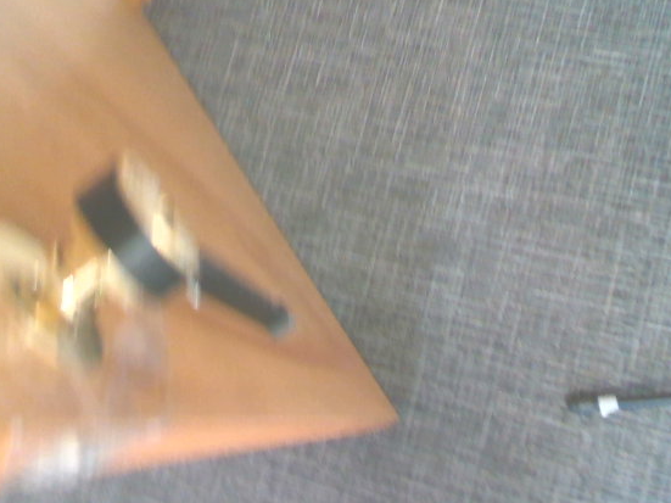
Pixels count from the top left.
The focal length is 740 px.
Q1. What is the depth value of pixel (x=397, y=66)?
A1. 1.30 m, roughly.

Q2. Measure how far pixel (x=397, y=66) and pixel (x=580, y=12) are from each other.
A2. Approximately 0.31 m.

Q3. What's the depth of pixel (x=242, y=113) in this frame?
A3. That's 1.32 m.

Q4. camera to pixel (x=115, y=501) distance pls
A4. About 1.21 m from the camera.

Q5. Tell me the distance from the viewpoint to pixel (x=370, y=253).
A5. Close to 1.23 m.

